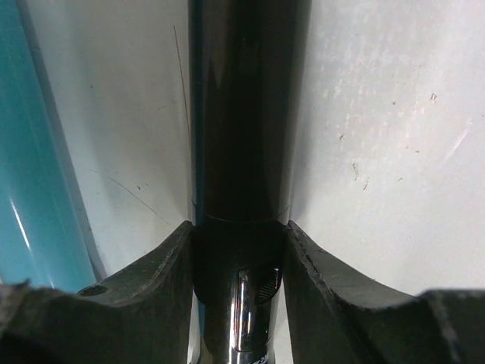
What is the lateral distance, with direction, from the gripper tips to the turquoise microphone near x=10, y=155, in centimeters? Left 7.6 cm
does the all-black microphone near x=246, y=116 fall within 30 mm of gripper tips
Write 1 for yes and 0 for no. 0
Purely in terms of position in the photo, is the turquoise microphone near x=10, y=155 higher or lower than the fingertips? Higher
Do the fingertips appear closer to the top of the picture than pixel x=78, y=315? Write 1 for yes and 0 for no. 1
